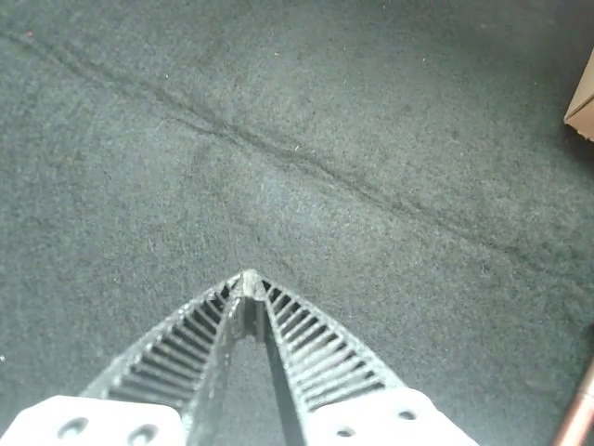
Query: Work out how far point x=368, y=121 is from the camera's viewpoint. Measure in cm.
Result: about 20.2 cm
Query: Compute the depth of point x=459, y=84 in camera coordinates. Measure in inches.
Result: about 8.6 in
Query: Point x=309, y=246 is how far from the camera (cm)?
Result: about 17.4 cm
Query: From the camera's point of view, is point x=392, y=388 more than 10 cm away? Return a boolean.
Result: false
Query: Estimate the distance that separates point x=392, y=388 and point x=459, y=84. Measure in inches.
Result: about 7.3 in
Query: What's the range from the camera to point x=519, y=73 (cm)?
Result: about 22.8 cm
